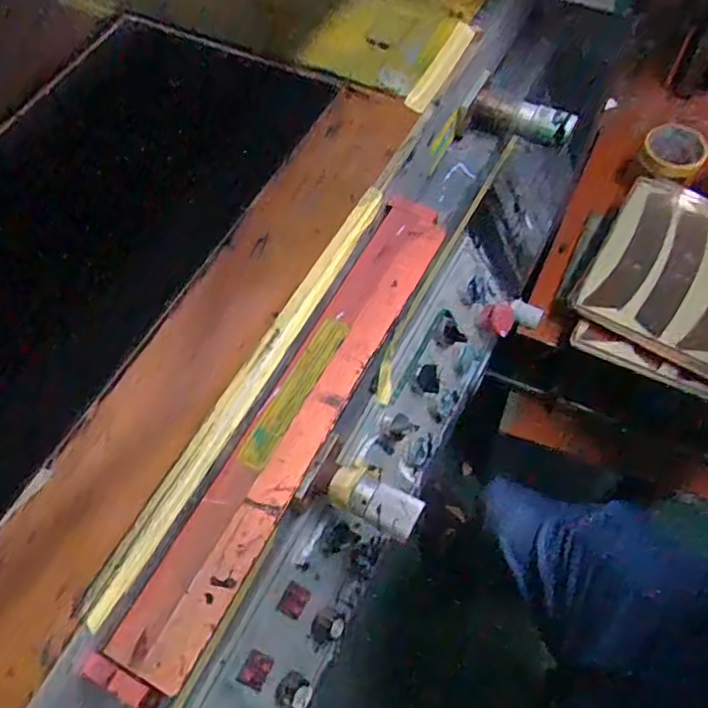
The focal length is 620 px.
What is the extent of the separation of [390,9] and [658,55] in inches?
20.63

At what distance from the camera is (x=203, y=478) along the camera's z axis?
39.5 cm

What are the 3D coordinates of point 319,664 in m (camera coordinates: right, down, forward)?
(-0.031, 0.275, 0.554)

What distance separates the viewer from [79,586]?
0.370 meters

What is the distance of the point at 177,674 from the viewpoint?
358 mm

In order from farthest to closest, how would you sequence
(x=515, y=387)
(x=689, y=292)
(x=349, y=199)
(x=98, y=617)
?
(x=515, y=387) → (x=689, y=292) → (x=349, y=199) → (x=98, y=617)

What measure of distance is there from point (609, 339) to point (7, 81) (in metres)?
0.749

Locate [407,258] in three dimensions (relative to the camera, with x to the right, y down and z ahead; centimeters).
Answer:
(4.2, -7.5, 48.9)

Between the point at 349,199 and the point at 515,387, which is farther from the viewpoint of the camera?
the point at 515,387

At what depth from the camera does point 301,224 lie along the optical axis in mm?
495

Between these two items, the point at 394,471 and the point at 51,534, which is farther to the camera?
the point at 394,471

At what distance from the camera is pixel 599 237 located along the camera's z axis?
37.79 inches

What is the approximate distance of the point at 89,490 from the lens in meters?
0.397

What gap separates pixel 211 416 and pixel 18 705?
190mm

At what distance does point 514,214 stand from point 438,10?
239 millimetres

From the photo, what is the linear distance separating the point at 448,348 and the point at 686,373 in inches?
13.20

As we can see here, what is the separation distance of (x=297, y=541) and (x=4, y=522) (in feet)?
0.733

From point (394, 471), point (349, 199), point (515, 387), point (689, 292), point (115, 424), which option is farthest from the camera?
point (515, 387)

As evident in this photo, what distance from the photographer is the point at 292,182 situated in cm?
50.7

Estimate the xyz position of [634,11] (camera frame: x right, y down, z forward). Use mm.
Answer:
(344, -420, 764)

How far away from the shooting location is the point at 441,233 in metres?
0.510

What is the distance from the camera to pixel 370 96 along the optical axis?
1.798 ft

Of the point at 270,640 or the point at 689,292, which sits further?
the point at 689,292
